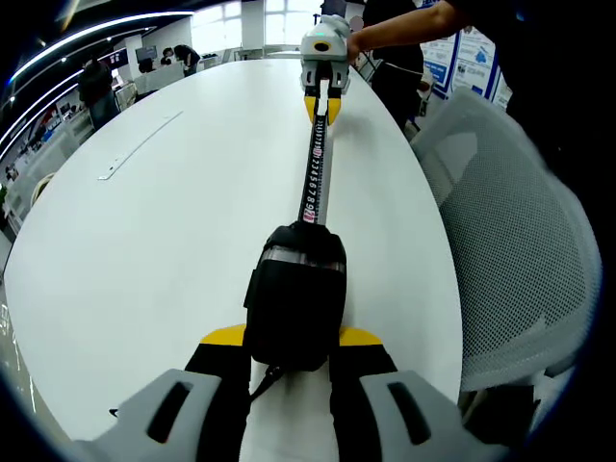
Question: Distance of point x=281, y=125 from the lens? Use a full sentence.
Answer: Measured from the camera, point x=281, y=125 is 351 mm away.

Question: What's the range from the camera to point x=308, y=373? Use a full sentence.
Answer: In this image, the depth of point x=308, y=373 is roughly 129 mm.

Question: If you measured from the camera, would point x=347, y=339 or point x=290, y=397 be closer? Use a full sentence.
Answer: Of point x=290, y=397 and point x=347, y=339, the one nearer the lens is point x=347, y=339.

Question: What's the distance from my viewpoint to point x=166, y=344? Use a full sentence.
Answer: Point x=166, y=344 lies at roughly 129 mm from the camera.

